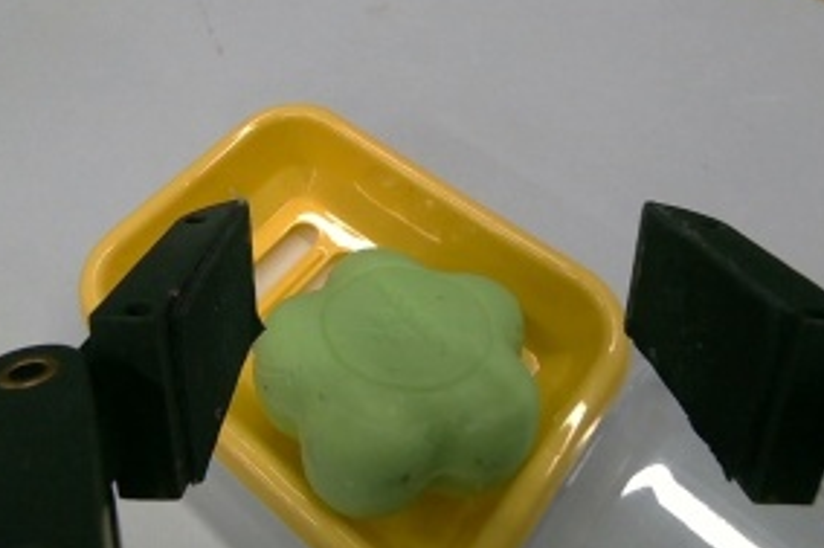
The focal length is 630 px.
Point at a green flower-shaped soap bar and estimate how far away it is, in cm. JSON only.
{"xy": [396, 384], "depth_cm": 13.8}
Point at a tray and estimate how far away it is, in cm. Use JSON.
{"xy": [340, 195], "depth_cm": 20.4}
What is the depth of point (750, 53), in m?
0.26
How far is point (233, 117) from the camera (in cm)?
24.3
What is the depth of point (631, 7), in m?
0.27
